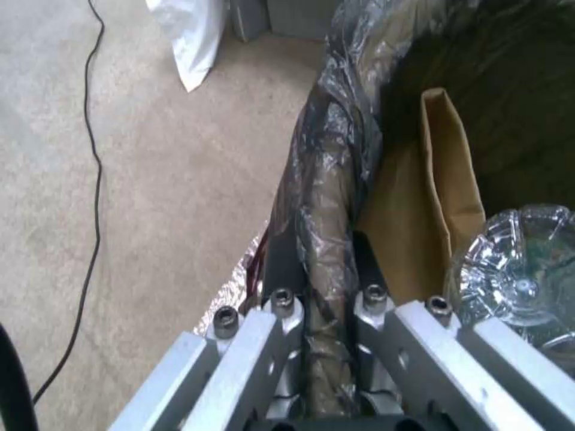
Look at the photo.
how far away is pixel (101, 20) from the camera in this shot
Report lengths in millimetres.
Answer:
971
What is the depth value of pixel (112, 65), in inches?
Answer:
33.7
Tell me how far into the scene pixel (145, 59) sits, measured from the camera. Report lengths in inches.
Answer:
33.9
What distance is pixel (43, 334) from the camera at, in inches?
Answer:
20.1
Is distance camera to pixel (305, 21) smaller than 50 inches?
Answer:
Yes
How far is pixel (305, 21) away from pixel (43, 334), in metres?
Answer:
0.813
